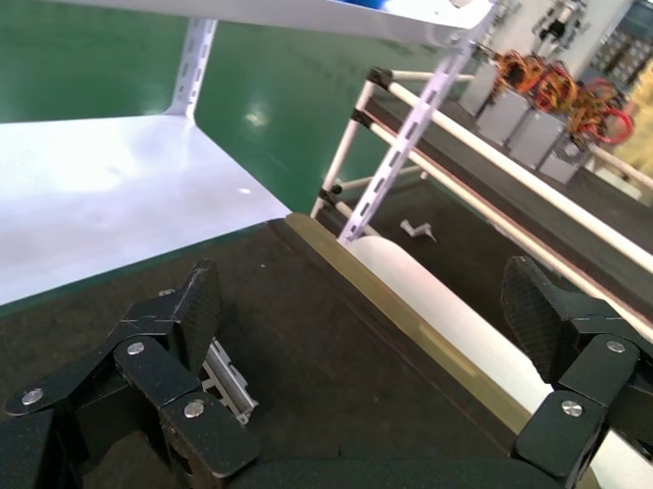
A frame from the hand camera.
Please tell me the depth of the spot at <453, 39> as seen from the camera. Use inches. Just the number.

19.6

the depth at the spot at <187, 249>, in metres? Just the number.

0.471

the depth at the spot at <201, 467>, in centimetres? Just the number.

7.4

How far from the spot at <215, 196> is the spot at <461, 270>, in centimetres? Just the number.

92.9

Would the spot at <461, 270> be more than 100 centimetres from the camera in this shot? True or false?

True

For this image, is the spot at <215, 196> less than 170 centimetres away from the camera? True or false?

True

